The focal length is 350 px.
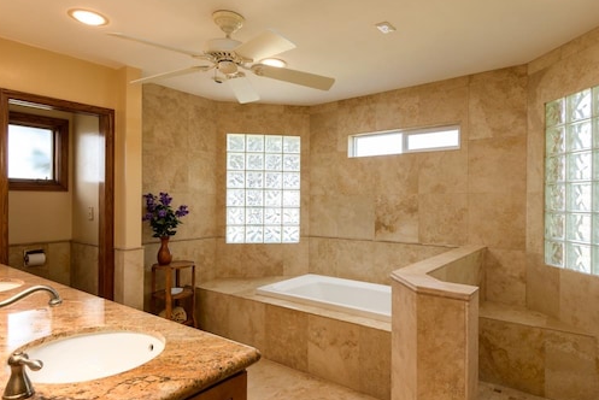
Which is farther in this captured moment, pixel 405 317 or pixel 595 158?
pixel 595 158

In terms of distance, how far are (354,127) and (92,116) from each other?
8.09 ft

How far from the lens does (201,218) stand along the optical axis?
3913mm

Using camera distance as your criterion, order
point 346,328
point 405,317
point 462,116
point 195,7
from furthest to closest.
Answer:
point 462,116
point 346,328
point 195,7
point 405,317

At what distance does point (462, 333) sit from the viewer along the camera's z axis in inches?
57.0

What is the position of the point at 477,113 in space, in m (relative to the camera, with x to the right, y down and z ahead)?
(1.58, -0.76, 2.99)

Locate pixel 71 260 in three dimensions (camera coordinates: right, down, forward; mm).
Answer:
(-2255, 609, 3737)

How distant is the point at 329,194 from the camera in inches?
158

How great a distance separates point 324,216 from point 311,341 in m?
1.60

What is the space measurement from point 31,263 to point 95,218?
0.68 meters

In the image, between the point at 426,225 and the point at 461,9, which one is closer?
the point at 461,9

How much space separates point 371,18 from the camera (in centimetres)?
210

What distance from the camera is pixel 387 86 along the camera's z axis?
341cm

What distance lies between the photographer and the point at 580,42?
2.23 meters

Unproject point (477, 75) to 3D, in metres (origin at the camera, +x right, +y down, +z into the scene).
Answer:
(1.58, -1.10, 2.99)

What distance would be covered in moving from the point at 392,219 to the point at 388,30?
6.16ft

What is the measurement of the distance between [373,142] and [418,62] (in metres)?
1.15

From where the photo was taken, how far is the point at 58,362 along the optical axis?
119 cm

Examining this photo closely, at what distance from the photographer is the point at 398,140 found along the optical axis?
3.58 meters

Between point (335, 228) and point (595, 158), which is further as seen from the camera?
point (335, 228)

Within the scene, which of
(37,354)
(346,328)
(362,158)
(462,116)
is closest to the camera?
(37,354)

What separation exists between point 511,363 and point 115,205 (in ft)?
10.7

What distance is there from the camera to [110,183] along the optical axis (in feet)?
10.0
